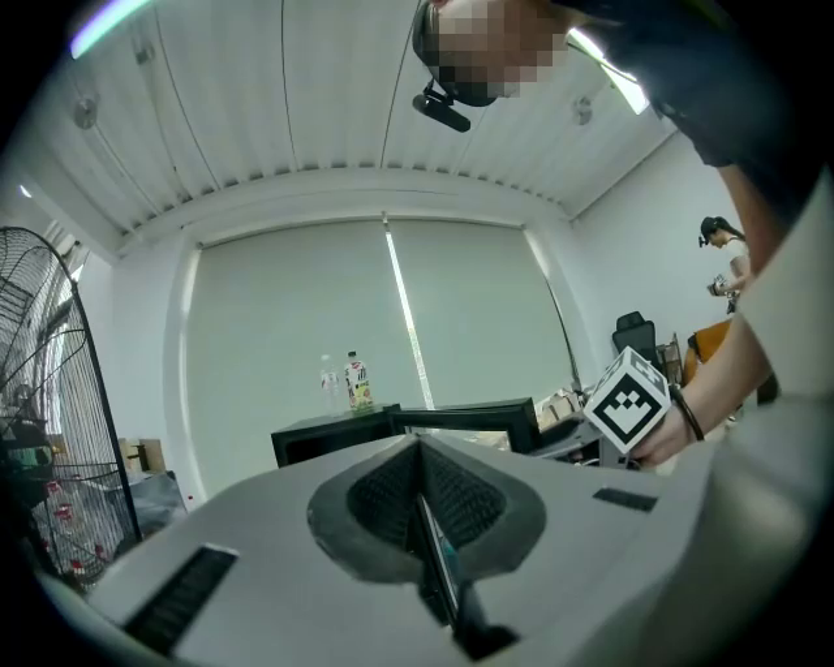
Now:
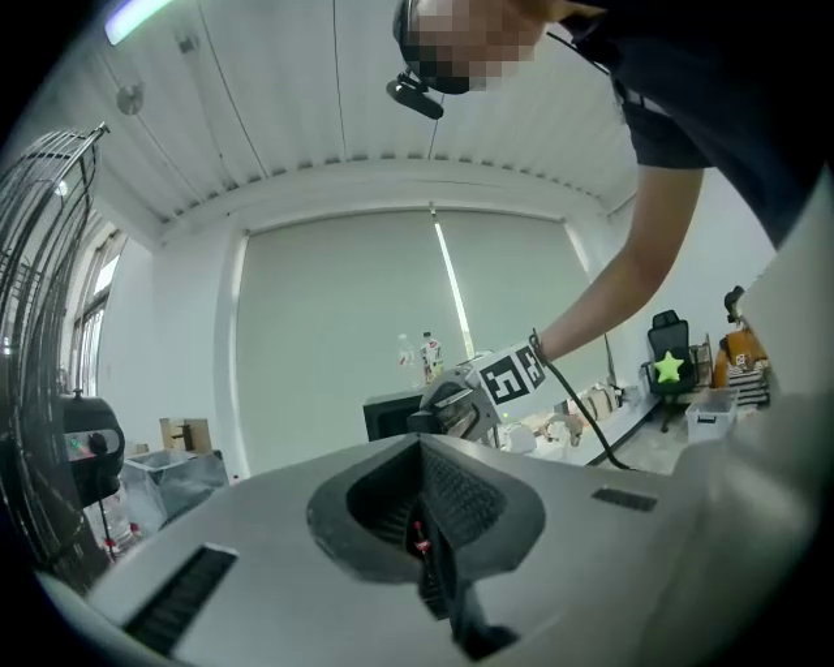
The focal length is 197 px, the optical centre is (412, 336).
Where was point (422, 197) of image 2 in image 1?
[374, 206]
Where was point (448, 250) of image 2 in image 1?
[399, 261]
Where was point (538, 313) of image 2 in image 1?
[492, 323]
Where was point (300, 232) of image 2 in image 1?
[250, 245]
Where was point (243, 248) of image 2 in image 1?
[195, 261]
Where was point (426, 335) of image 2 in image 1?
[351, 355]
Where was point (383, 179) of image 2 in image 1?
[334, 189]
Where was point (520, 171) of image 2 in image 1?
[477, 178]
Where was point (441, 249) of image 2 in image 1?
[391, 260]
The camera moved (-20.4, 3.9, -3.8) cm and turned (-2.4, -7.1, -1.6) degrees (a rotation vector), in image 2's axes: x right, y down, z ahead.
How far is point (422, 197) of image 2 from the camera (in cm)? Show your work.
Same point in image 1: (374, 206)
Lens distortion: too large to triangulate
Depth by eye ~ 158.7 cm
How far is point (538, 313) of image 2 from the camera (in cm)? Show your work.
Same point in image 1: (492, 323)
Lens distortion: too large to triangulate
Depth by eye ~ 157.2 cm
